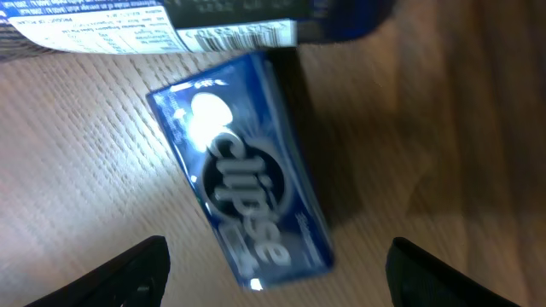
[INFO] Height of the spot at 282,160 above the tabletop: 2.3 cm
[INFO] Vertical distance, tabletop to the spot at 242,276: 2.3 cm
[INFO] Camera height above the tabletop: 10.1 cm
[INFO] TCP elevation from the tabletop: 2.3 cm
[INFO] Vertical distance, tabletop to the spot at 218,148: 2.3 cm
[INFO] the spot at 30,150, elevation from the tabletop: 0.0 cm
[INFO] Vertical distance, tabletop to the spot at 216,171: 2.3 cm
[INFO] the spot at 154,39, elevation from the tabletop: 2.2 cm
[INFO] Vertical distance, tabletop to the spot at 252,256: 2.3 cm
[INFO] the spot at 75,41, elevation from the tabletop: 2.5 cm
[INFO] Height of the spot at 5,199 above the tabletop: 0.0 cm
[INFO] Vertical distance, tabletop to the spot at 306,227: 2.3 cm
